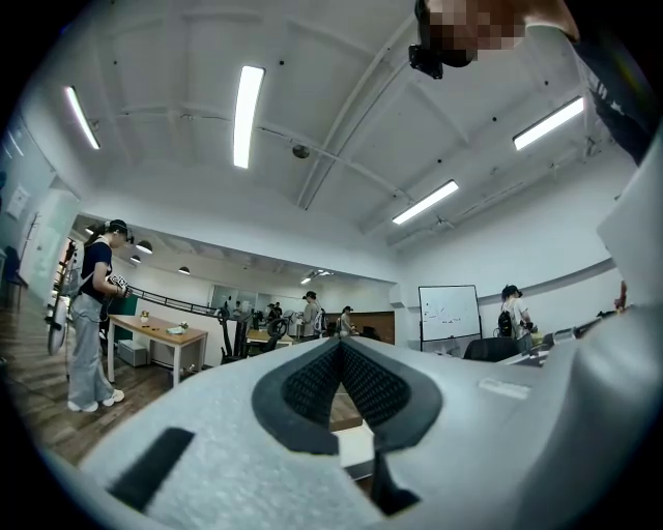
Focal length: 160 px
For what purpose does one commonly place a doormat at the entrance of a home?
Wiping dirt off shoes
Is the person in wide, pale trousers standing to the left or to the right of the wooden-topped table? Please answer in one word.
Left
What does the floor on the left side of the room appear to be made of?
Wood or wood-look planks
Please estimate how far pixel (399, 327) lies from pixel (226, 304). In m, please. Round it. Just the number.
5.3
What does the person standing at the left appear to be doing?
Handling a device at a table
